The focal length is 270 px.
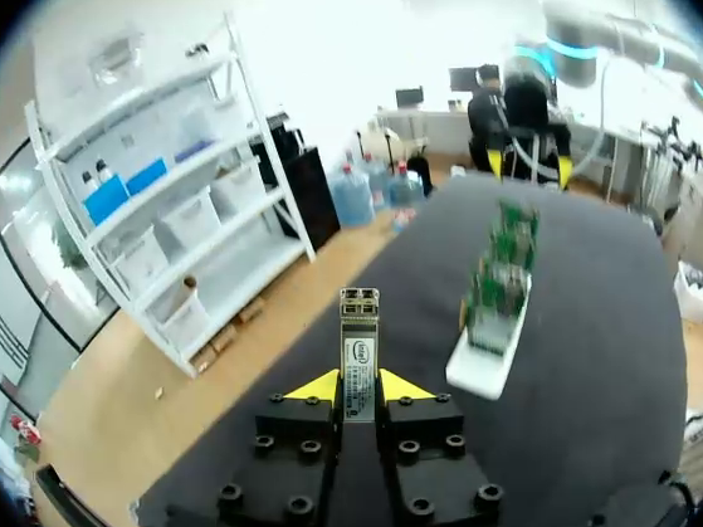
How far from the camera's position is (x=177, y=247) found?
1.222m

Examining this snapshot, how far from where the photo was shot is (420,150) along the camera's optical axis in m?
2.124

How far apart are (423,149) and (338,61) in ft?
4.148

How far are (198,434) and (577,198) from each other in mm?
1823

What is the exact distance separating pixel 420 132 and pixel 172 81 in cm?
293.0

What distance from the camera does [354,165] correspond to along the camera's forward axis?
7.098 feet

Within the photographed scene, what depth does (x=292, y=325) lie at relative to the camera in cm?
143.7

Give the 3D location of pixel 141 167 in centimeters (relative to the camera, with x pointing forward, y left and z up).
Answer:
(117.1, 129.7, 60.1)

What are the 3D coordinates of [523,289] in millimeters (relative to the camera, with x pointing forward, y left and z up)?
(206, -159, -23)

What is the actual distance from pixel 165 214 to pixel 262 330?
854 millimetres

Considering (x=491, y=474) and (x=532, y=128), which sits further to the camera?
(x=532, y=128)

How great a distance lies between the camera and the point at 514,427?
22.4 centimetres

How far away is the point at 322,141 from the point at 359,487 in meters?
2.463

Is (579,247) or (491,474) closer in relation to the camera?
(491,474)

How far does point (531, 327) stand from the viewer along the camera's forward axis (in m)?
0.320

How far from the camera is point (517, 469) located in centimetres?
18.2

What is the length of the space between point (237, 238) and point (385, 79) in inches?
98.12

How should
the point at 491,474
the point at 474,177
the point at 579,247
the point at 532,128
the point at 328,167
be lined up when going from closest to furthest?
the point at 491,474 → the point at 532,128 → the point at 579,247 → the point at 474,177 → the point at 328,167

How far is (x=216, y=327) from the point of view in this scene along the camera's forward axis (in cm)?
134.9

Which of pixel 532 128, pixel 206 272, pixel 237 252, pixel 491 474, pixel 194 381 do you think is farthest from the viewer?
pixel 237 252

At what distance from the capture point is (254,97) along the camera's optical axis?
1.173m

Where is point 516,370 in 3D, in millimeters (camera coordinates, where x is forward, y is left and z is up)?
(281, -218, -140)
